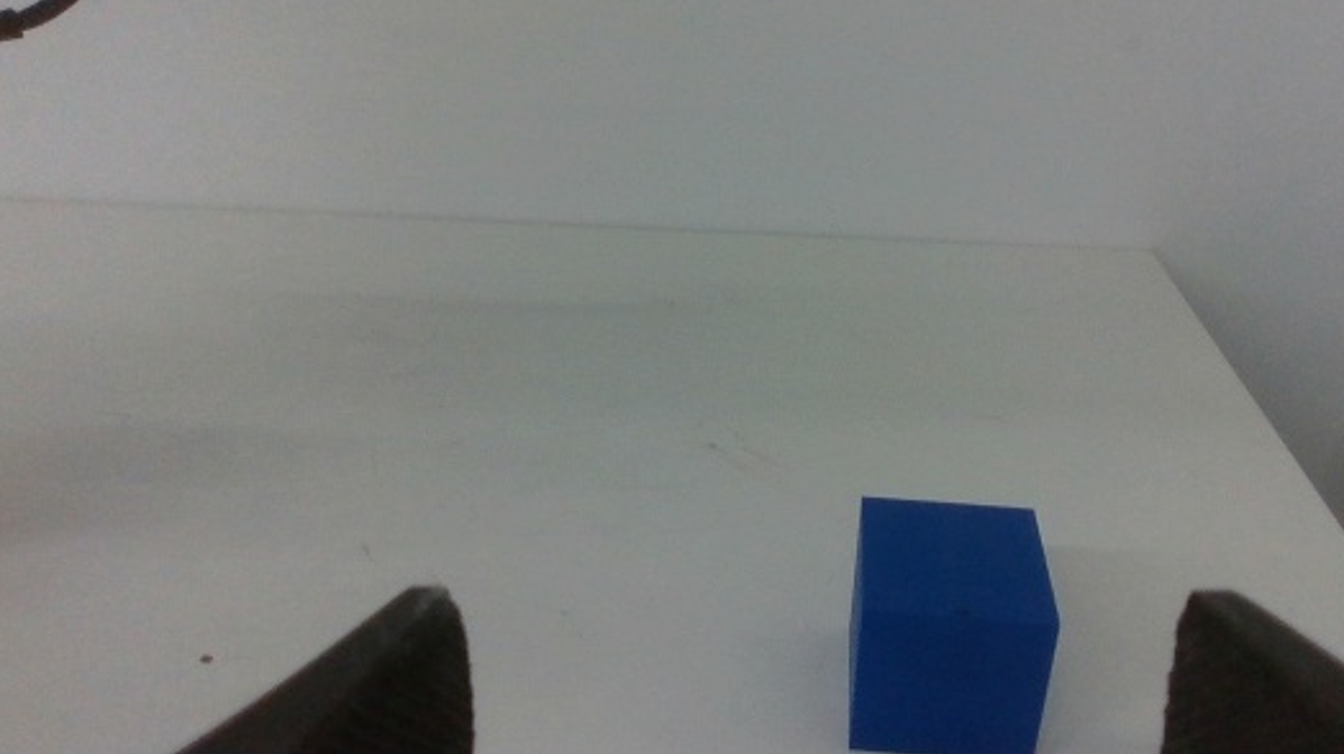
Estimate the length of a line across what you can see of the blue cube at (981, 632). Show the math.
Actual span ~ 5.0 cm
Endpoints: (853, 623), (1057, 638)
Span in the image = sqrt((1057 - 853)**2 + (638 - 623)**2) = 205 px
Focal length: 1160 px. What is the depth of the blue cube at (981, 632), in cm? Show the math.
Distance = focal length * actual span / span in the image = 1160 * 5.0 / 205 = 28.3 cm
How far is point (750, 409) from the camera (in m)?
0.476
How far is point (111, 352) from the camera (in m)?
0.500
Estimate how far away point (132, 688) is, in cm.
32.7
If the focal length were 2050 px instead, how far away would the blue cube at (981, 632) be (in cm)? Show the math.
Distance = focal length * actual span / span in the image = 2050 * 5.0 / 205 = 50.0 cm
